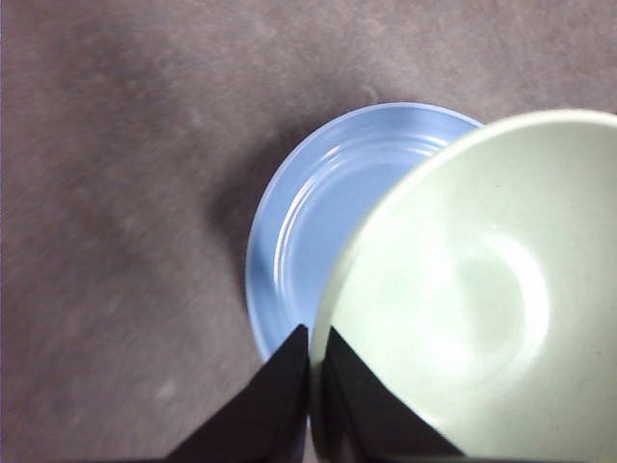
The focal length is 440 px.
Which lies at a shorter distance from the camera: pixel [511, 88] or pixel [234, 362]?
Answer:
pixel [234, 362]
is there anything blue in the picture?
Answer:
yes, there is
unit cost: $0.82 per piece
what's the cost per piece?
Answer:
it's $0.82 per piece.
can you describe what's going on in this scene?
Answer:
a pale green, round dish is close to the camera, partly covering a blue plate that sits on a greyish-brown surface. dark gripper fingers reach in from the bottom edge and meet the rim of the green dish.
From where the camera is, is pixel [100, 268] the more distant one compared to pixel [400, 273]? (Y/N)
Answer:
Y.
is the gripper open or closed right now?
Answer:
looks closed on the rim of the pale green dish
Is the green bowl located at [482, 300] out past 10 cm from the camera? (Y/N)
Answer:
Y.
